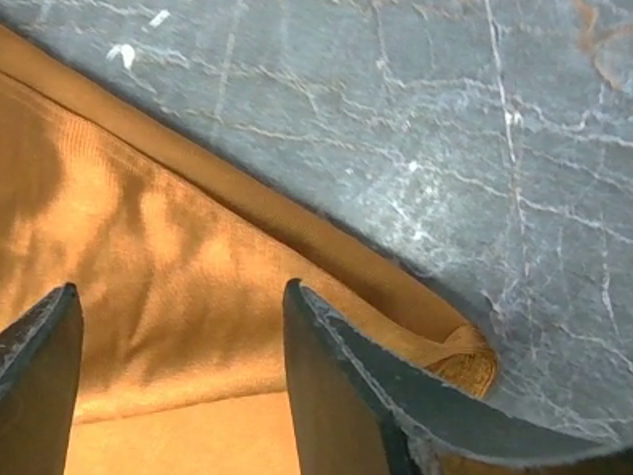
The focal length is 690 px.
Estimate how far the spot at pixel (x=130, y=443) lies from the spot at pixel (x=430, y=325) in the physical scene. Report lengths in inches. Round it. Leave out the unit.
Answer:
4
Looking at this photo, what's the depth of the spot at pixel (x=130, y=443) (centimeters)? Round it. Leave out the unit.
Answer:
22
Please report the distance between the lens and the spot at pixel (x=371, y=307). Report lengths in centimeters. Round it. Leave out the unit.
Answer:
18
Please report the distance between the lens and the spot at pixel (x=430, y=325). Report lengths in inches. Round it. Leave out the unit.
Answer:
7
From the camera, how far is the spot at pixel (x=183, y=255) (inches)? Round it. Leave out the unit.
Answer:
8
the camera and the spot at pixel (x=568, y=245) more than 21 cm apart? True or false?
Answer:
false
